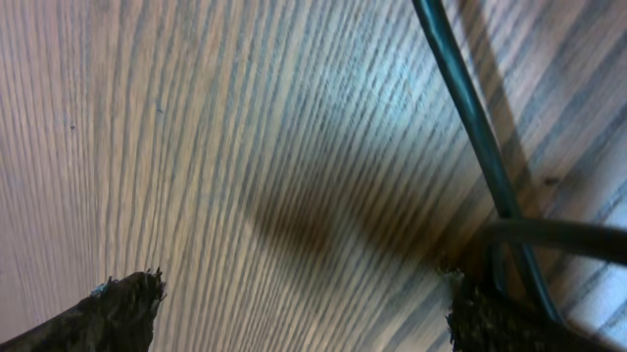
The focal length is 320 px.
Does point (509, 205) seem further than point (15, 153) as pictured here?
No

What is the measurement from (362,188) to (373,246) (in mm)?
21

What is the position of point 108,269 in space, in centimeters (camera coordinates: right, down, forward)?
(-12.9, 6.0, 20.0)

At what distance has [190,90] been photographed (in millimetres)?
124

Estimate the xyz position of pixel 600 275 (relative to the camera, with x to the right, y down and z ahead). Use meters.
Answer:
(0.074, 0.026, 0.081)

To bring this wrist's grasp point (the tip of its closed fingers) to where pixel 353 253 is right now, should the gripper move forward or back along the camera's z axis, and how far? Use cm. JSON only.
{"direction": "forward", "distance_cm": 1.8}

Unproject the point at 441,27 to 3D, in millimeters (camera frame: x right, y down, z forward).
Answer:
(33, -37, 80)

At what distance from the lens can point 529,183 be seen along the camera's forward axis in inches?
3.22

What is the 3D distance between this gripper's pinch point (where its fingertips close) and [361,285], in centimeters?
2.8

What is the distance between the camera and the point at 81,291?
0.749 ft

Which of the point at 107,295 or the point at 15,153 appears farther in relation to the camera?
the point at 15,153

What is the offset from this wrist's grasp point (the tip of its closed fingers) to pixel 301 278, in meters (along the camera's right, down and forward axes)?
(-0.004, 0.007, 0.033)

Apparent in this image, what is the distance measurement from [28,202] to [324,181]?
0.778 feet

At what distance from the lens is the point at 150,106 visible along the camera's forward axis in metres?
0.14

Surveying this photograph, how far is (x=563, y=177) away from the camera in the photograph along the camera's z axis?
7.8cm

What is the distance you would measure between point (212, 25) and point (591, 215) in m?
0.13

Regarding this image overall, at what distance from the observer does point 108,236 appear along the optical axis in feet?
0.61

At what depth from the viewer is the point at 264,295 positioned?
14.1 cm

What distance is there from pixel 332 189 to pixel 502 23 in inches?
2.57

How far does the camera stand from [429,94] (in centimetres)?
8.6

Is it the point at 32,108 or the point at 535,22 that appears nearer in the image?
the point at 535,22

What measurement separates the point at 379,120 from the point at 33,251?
0.964 feet

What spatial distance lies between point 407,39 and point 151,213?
0.14m

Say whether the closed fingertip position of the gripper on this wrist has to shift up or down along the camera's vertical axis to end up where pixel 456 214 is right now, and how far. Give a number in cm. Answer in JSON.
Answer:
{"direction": "up", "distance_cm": 2.3}

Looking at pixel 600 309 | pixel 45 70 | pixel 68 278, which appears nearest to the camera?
pixel 600 309

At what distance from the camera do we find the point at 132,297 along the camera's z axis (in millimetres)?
79

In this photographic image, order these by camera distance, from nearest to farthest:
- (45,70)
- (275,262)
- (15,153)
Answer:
(275,262) → (45,70) → (15,153)
